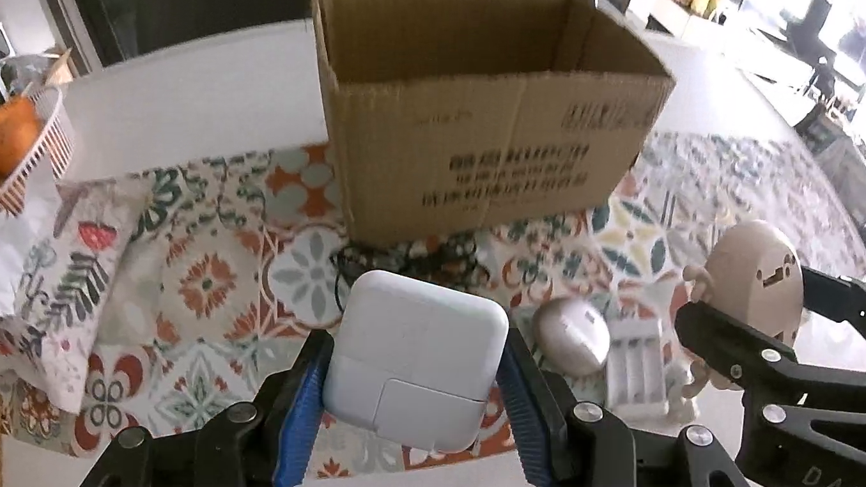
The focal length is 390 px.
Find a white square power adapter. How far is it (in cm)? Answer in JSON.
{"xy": [416, 351], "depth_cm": 9.7}
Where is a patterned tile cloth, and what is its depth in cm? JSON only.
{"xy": [227, 277], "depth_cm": 28.7}
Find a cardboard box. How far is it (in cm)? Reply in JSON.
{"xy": [476, 103], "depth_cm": 19.6}
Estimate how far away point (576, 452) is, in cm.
6.5
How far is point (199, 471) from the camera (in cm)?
5.3
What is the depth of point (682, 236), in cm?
32.7
